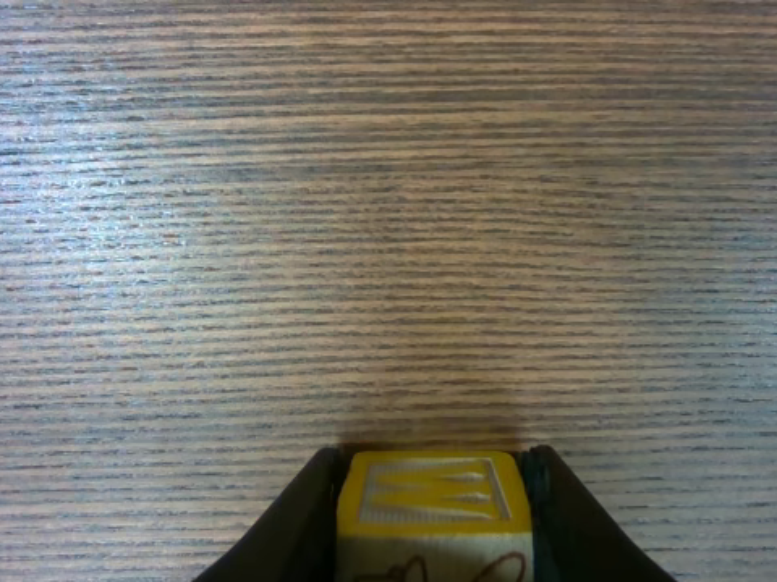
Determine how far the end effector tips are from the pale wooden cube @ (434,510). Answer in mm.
17
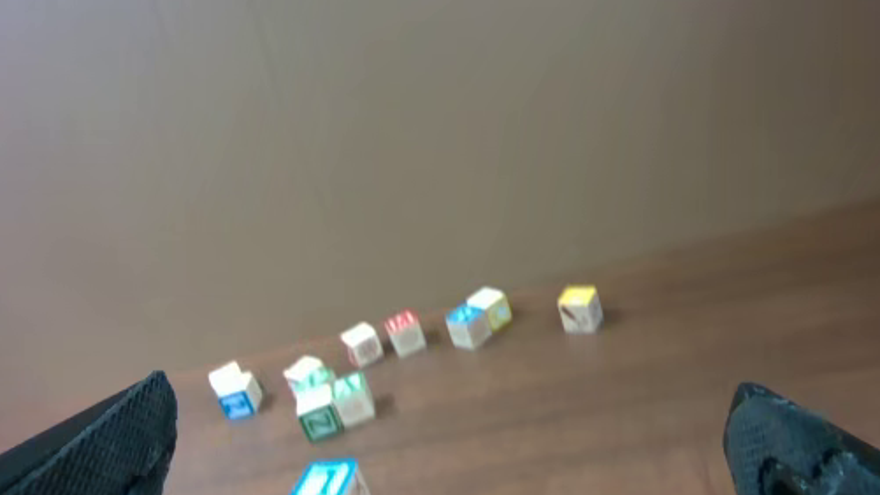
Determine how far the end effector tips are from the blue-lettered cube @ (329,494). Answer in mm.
231
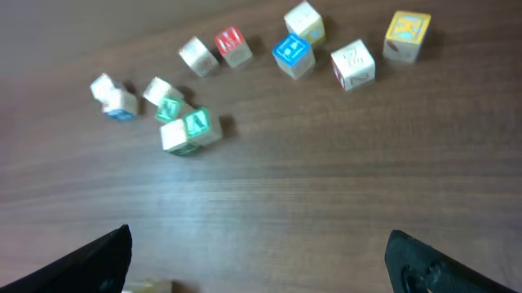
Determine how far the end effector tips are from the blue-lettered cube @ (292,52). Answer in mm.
225
